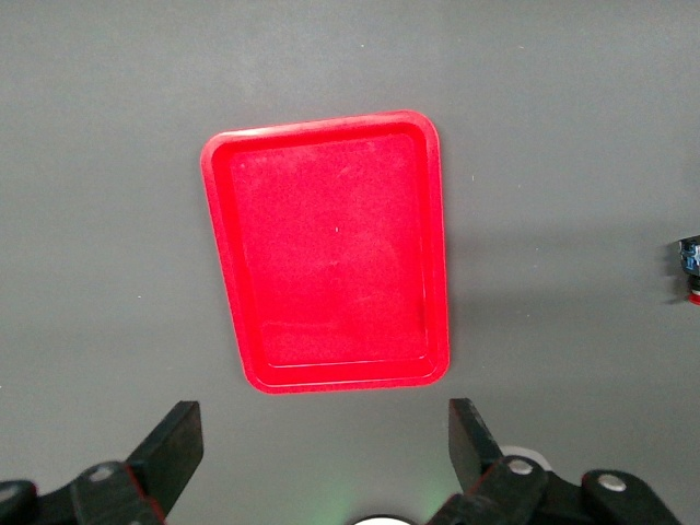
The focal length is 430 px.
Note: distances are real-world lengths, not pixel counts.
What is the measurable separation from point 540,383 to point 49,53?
71.2 centimetres

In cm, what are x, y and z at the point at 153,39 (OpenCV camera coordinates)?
(-21.9, -24.9, 46.1)

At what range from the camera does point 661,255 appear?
496 mm

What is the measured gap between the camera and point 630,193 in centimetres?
47.8

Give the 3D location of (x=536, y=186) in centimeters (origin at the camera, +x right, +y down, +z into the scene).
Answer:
(20.9, -9.2, 48.2)

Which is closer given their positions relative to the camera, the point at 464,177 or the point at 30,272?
the point at 464,177

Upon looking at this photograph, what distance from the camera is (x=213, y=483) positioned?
641 mm

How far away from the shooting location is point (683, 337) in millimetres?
525

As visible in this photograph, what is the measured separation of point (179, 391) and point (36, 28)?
1.534 feet

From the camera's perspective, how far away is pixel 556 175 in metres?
0.477

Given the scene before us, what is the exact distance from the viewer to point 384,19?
1.447 feet

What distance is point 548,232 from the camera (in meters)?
0.497

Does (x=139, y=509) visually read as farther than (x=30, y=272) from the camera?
No

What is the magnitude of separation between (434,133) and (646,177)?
247 mm

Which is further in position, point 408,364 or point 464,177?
point 408,364

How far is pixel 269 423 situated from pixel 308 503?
0.498 ft

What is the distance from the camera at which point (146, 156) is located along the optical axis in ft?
1.638

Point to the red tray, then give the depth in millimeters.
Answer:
[329,252], 519 millimeters
